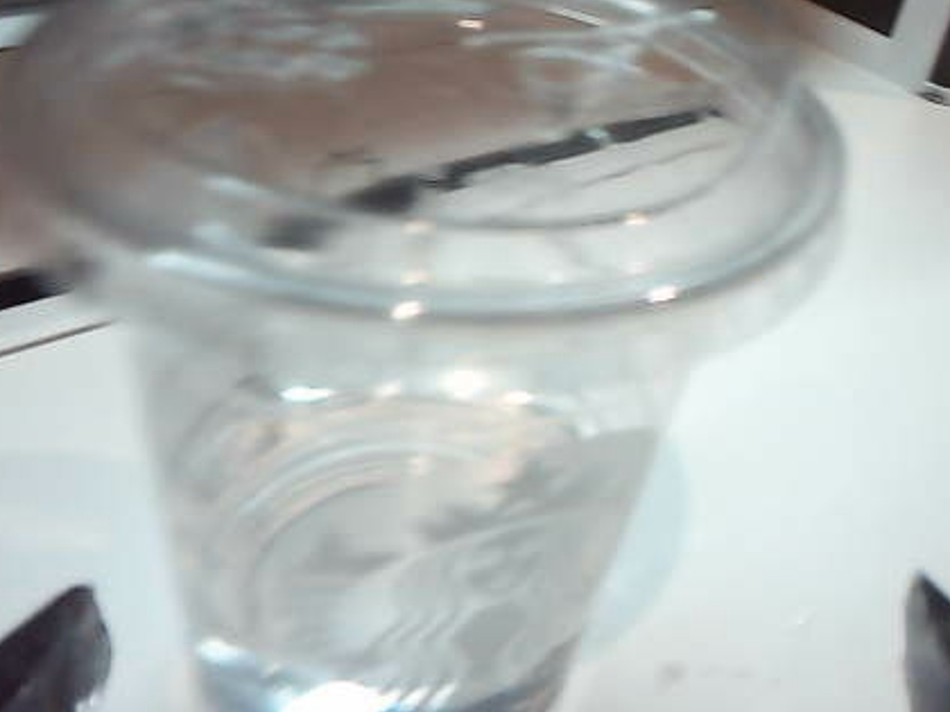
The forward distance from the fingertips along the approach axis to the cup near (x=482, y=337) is 5.2 inches.
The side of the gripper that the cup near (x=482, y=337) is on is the left.
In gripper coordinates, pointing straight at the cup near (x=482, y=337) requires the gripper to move down.
